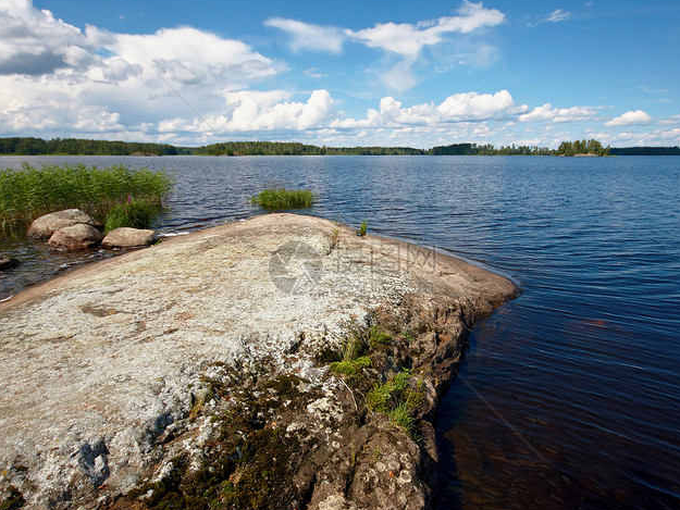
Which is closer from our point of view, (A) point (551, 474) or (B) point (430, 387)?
(A) point (551, 474)

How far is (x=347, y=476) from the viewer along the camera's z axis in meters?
5.19

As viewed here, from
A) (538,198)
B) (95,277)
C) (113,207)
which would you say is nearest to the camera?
(95,277)

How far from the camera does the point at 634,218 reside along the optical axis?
1200 inches

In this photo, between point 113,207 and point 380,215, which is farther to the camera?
point 380,215

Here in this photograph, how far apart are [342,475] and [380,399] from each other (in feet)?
5.11

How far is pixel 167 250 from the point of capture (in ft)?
46.6

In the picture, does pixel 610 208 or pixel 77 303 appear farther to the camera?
pixel 610 208

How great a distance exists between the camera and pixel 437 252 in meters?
18.7

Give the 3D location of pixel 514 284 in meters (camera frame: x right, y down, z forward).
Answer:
(7.13, 1.21, 15.70)

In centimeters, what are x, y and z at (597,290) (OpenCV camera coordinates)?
(1026, 144, 1515)

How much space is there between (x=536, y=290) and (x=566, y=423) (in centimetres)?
844

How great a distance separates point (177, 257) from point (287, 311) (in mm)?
5910

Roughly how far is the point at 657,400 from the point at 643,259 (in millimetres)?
13806

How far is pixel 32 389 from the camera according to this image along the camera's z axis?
5973mm

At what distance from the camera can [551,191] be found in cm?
5036

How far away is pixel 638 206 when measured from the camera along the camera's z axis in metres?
36.7

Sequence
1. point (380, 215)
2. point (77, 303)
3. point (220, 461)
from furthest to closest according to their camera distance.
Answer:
point (380, 215)
point (77, 303)
point (220, 461)

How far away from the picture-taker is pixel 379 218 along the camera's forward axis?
106 feet

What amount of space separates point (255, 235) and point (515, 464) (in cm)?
1236

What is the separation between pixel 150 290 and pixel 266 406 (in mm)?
5503

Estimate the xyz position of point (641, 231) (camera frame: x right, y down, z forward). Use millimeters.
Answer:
(20314, -1586, 25739)

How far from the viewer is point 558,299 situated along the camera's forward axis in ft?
47.1
